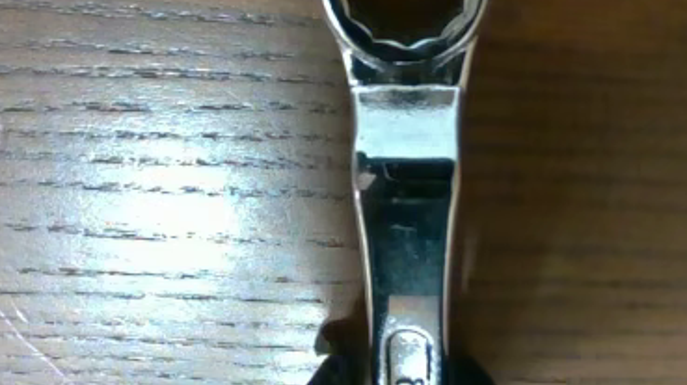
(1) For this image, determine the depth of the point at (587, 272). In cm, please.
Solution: 8.3 cm.
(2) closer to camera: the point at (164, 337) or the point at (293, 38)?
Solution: The point at (293, 38).
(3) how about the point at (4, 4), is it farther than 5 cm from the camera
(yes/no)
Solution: Yes.
